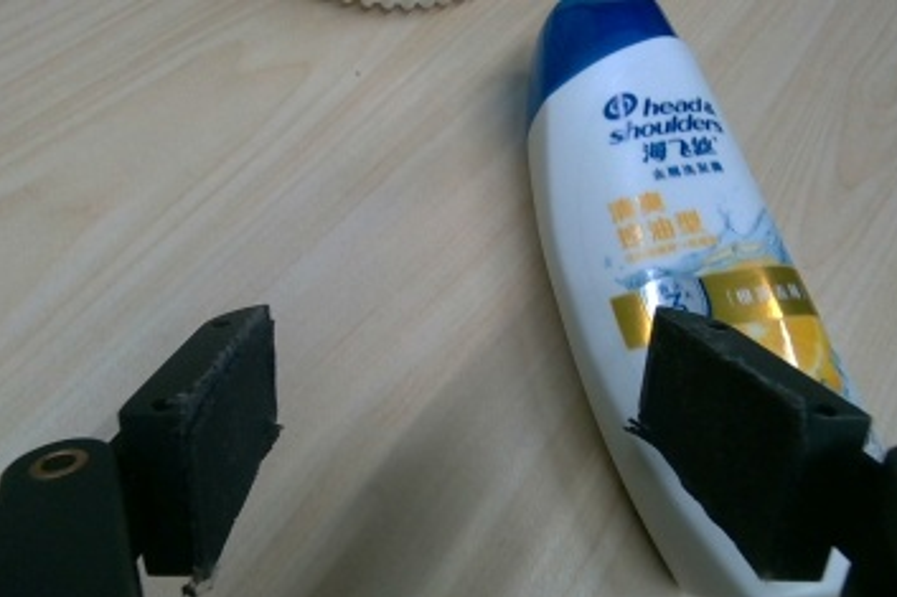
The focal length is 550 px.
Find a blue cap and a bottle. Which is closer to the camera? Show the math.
Blue cap: at (593, 39), depth ~ 15.7 cm
Bottle: at (656, 224), depth ~ 13.4 cm
Depths: 13.4 < 15.7
Closer: bottle
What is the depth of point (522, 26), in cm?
20.4
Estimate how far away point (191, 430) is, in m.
0.065
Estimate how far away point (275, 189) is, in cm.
16.2
